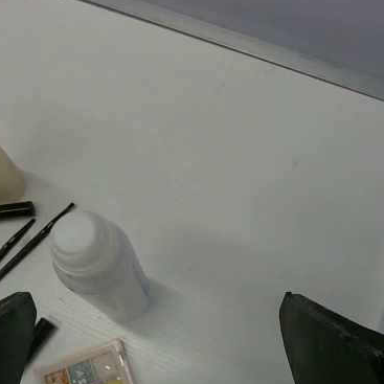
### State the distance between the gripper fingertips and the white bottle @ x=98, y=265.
5.6 centimeters

